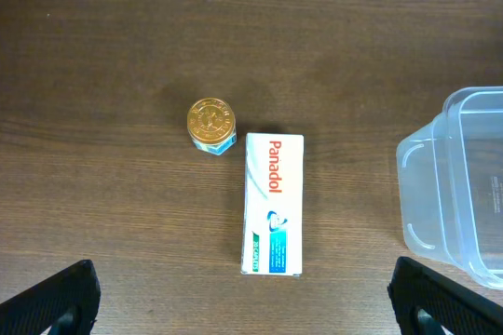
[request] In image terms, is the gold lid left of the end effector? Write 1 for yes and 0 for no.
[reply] 1
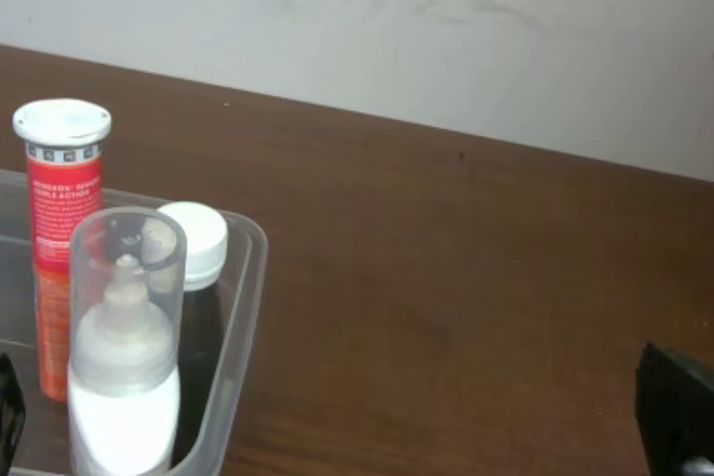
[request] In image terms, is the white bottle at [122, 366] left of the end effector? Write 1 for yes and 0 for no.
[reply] 1
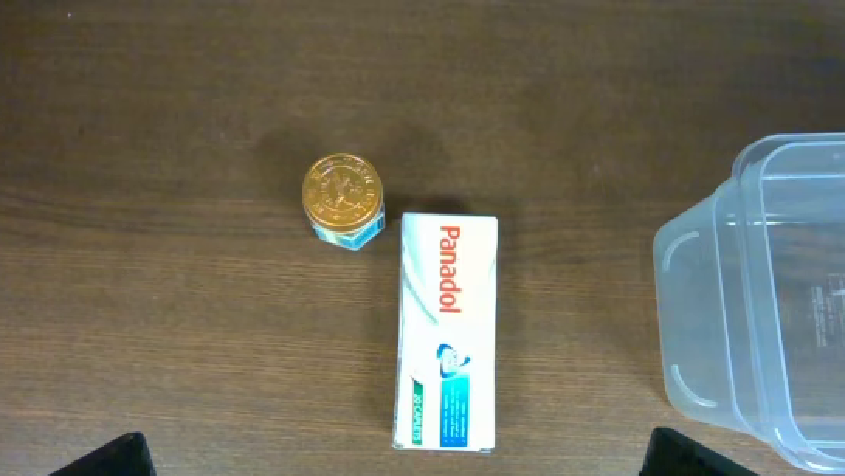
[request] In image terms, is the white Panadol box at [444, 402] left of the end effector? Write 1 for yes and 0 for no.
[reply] 0
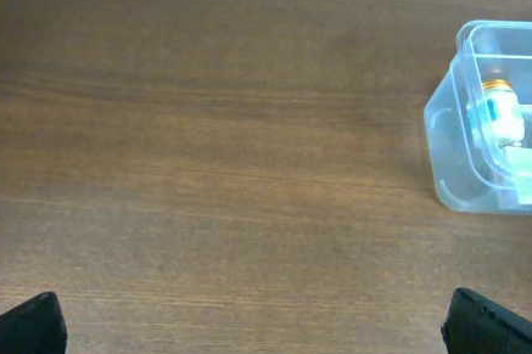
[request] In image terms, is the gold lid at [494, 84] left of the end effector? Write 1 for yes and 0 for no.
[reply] 0
